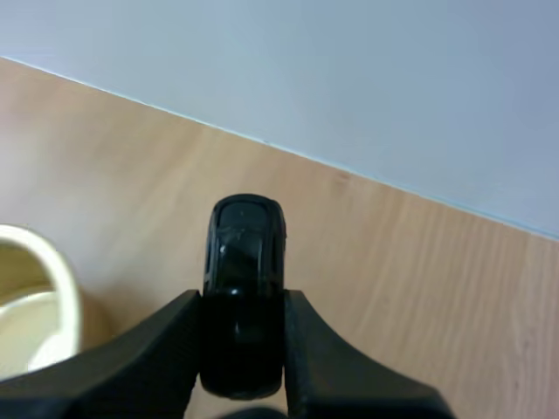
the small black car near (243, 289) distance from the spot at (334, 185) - 16.3 centimeters
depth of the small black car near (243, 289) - 11.2 centimeters
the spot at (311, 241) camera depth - 24.0 centimeters
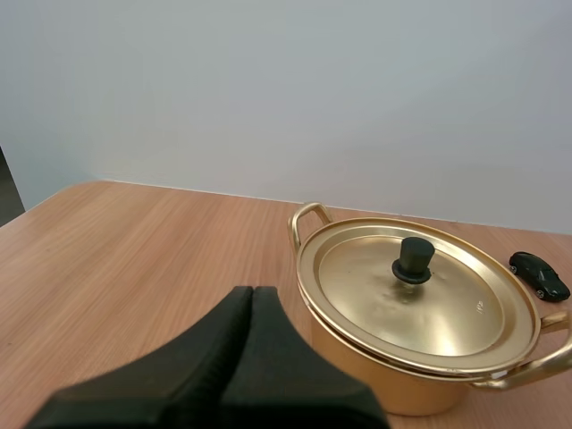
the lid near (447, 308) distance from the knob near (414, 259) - 3.8 centimeters
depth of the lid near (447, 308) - 23.2 centimeters
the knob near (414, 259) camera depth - 24.2 centimeters
